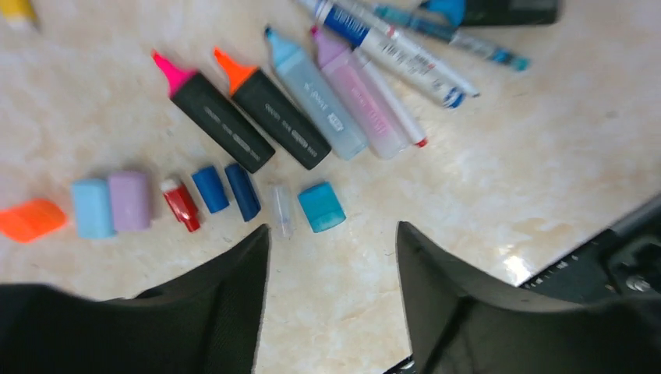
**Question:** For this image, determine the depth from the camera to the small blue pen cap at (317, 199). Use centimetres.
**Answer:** 24.3cm

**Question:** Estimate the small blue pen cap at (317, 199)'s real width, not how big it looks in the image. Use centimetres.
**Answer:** 2.5cm

